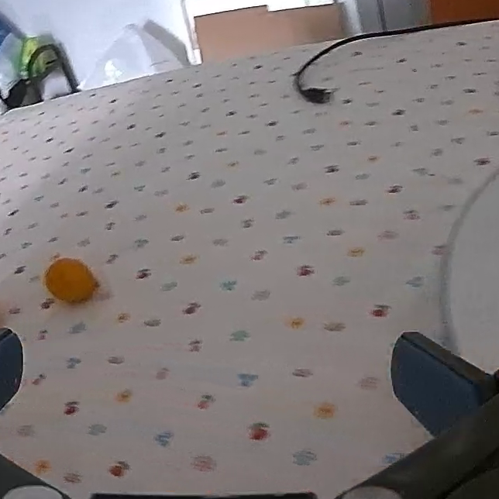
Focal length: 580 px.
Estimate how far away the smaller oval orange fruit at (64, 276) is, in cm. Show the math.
True span ≈ 2.8 cm
Edges: (49, 265), (91, 296)
Apparent span = √((91 - 49)² + (296 - 265)²) = 52 px
Distance = focal length · true span / apparent span = 580 · 2.8 / 52 = 31.2 cm
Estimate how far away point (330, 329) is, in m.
0.236
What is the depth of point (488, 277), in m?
0.194
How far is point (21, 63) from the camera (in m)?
1.842
